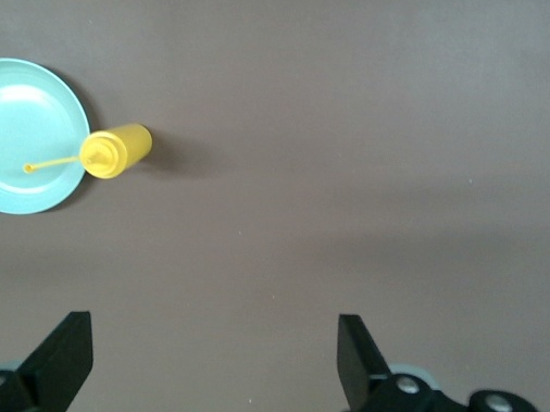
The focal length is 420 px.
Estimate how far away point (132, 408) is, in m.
0.626
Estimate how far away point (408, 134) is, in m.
0.558
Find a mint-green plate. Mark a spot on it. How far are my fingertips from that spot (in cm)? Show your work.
Where the fingertips would meet: at (218, 323), depth ≈ 16.4 cm
Mint-green plate: at (8, 114), depth ≈ 54.5 cm
Ahead = object depth - fingertip depth = 54.5 - 16.4 = 38.1 cm
Right of the fingertips ≈ -30.0 cm
Down from the fingertips ≈ -13.2 cm
Straight-line distance = √(ahead² + right² + down²) = √(38.1² + (-30.0)² + (-13.2)²) = 50.3 cm
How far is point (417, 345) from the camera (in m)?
0.610
